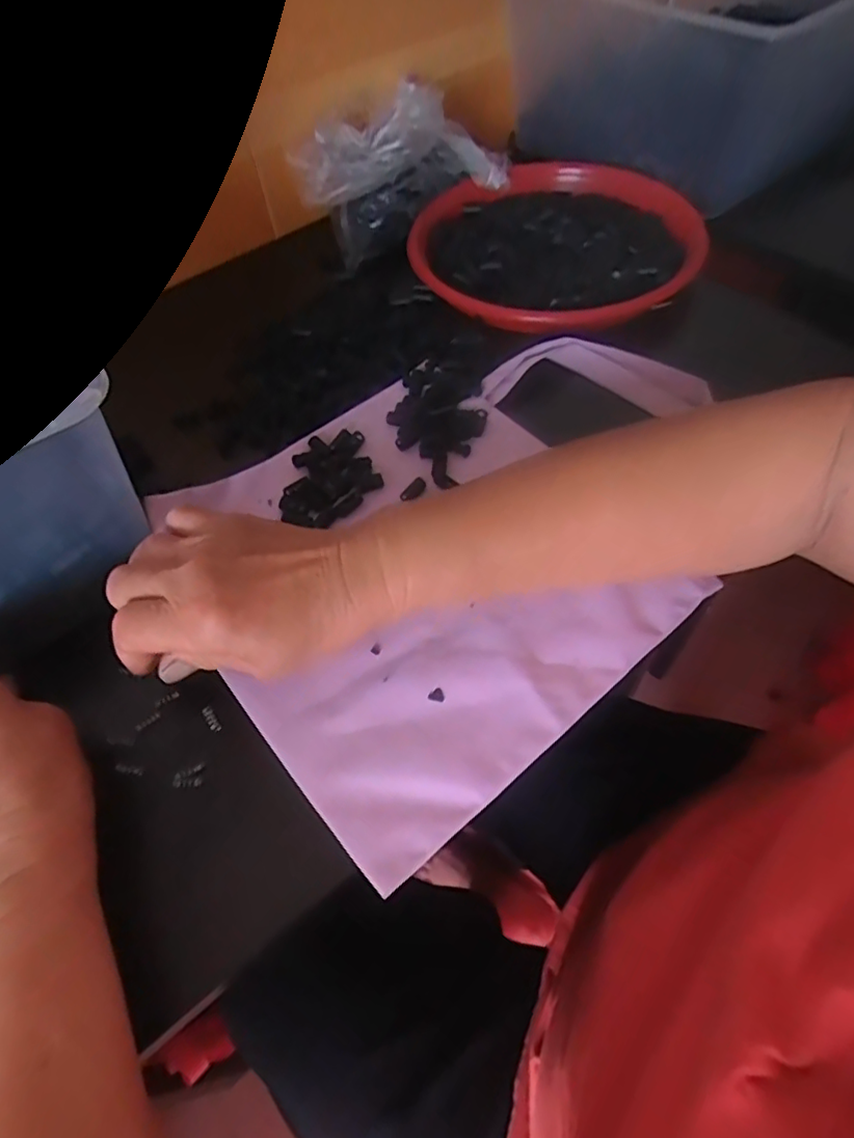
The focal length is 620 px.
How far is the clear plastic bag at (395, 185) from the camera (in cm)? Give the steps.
Opposite edges: (340, 253), (504, 157)
Real size ≈ 16.6 cm
Apparent size = √((504 − 340)² + (253 − 157)²) = 190 px
Distance from the camera = focal length × real size ÷ apparent size = 620 × 16.6 ÷ 190 = 54.2 cm
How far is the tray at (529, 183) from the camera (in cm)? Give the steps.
Opposite edges: (408, 259), (707, 233)
Real size ≈ 24.8 cm
Apparent size = √((707 − 408)² + (259 − 233)²) = 300 px
Distance from the camera = focal length × real size ÷ apparent size = 620 × 24.8 ÷ 300 = 51.3 cm
